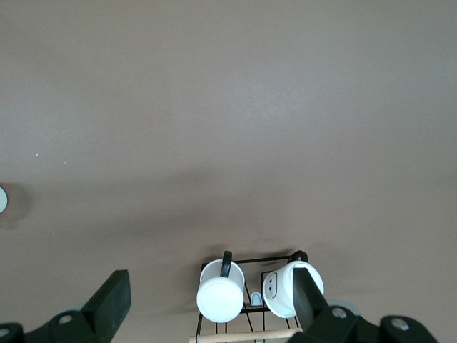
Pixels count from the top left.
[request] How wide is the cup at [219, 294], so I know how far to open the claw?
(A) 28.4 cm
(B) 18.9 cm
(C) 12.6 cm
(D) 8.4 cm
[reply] (D) 8.4 cm
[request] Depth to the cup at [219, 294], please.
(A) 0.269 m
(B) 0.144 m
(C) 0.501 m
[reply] (C) 0.501 m
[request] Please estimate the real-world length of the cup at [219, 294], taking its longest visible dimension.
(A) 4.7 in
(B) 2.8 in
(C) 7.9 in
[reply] (A) 4.7 in
